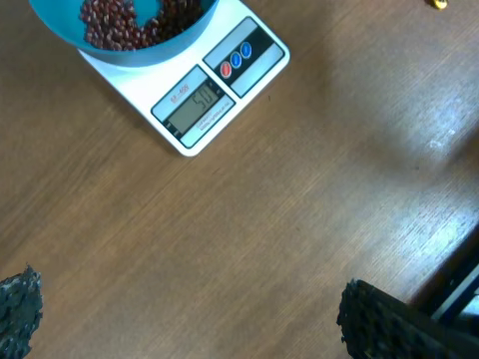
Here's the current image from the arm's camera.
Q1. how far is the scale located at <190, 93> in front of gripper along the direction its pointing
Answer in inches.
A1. 10.1 inches

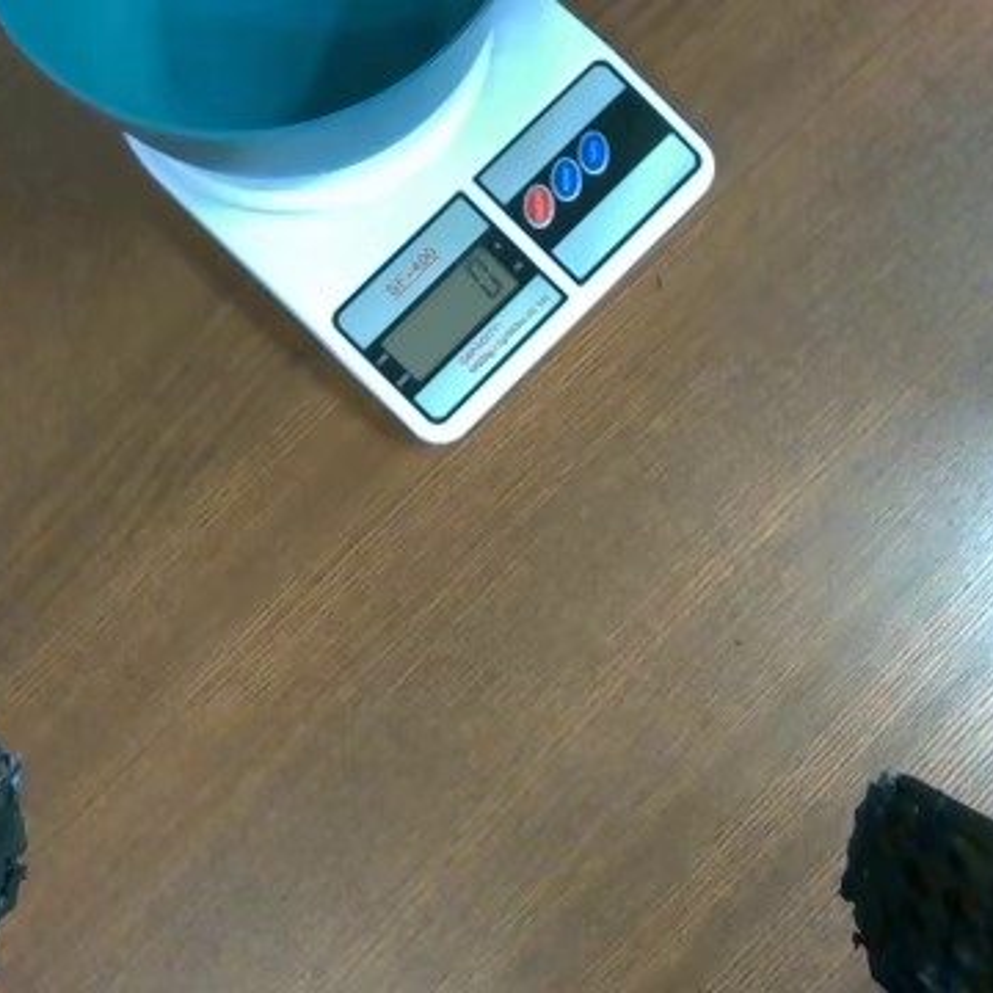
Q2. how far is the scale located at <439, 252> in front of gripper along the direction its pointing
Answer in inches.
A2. 10.3 inches

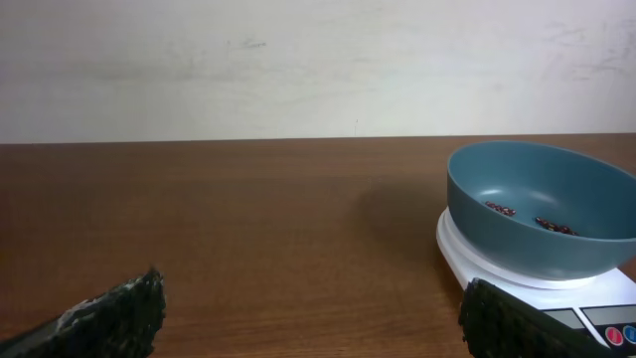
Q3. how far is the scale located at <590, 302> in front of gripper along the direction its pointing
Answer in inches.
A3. 5.1 inches

